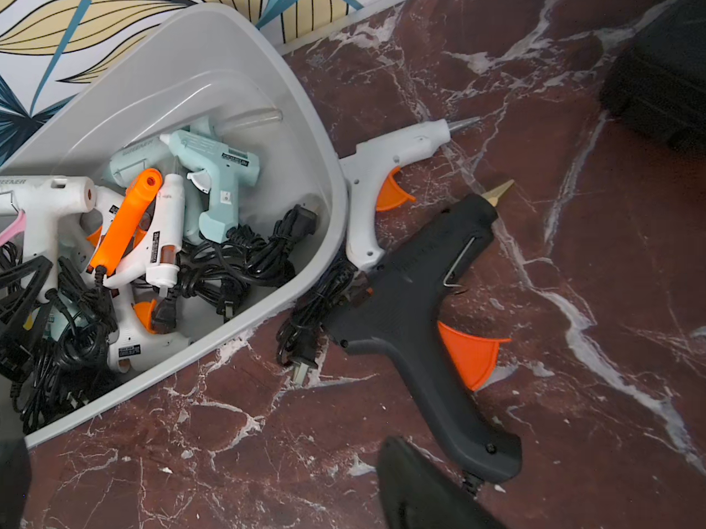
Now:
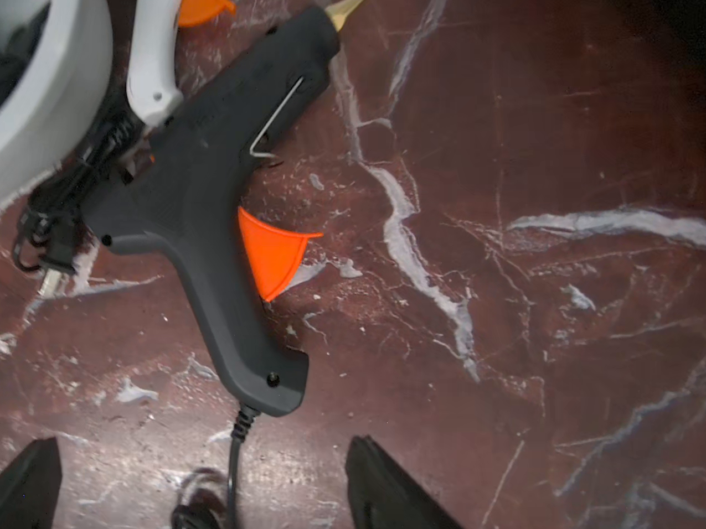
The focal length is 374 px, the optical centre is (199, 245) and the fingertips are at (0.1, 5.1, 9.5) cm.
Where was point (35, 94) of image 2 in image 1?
[323, 258]
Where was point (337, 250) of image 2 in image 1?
[526, 355]
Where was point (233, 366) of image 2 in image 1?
[454, 436]
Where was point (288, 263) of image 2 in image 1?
[485, 362]
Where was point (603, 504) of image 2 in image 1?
out of view
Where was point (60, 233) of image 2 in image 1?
[307, 340]
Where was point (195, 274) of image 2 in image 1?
[414, 366]
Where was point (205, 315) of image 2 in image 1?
[424, 397]
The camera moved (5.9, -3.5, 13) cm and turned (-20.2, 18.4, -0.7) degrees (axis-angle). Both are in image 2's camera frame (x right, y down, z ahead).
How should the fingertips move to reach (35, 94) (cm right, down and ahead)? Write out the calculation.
In image 1: (323, 258)
Lens distortion: small
Without the rotation = (323, 258) rotated by (20.2, -18.4, 0.7) degrees = (201, 125)
Shift in x = 201 − 35 = 166 px
Pixels from centre = 201 − 199 = 2 px
Depth = (focal length × move right − pixels from centre × move ahead) / shift = (374 × 5.9 − 2 × 13) / 166 = (2206.6 − 26) / 166 = 2180.6 / 166 = 13.1 cm
Right of the camera ≈ -5.7 cm
Down from the camera ≈ -5.0 cm
Offset = (right, down, depth) − fingertips = (-5.7, -5.0, 13.1) − (0.1, 5.1, 9.5) = (-5.8, -10.1, 3.6) cm
If I closed now, would that point be between the fingertips? no
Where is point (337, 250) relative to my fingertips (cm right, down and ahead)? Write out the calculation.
In image 1: (526, 355)
Lens distortion: small, but non-square pixels can throw off triangulation
Depth by eye ≈ 20.0 cm
Right of the camera = (x − centre x) × depth / focal length = (337 − 199) × 20.0 / 374 = 7.4 cm
Down from the camera = (y − centre y) × depth / focal length = (250 − 245) × 20.0 / 374 = 0.3 cm
Offset = (right, down, depth) − fingertips = (7.4, 0.3, 20.0) − (0.1, 5.1, 9.5) = (7.3, -4.8, 10.5) cm
If I closed now, would that point be between the fingertips? no
